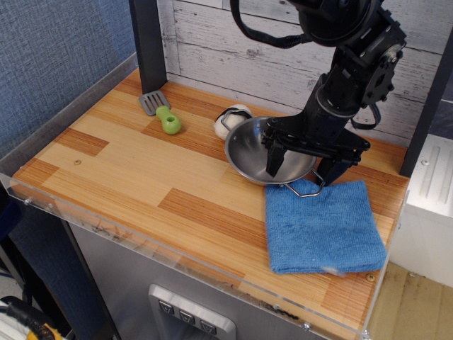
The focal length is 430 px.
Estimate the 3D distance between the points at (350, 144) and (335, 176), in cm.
4.1
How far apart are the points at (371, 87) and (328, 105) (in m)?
0.041
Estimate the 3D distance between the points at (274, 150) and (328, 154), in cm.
5.7
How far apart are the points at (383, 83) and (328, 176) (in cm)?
12.2
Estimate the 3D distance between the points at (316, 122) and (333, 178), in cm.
8.0
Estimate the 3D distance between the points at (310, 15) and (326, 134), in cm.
15.8
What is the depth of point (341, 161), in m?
0.422
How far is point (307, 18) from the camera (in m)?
0.269
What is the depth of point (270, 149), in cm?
42.8
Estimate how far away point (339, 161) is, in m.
0.421
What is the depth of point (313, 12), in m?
0.244
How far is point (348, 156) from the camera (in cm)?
42.3
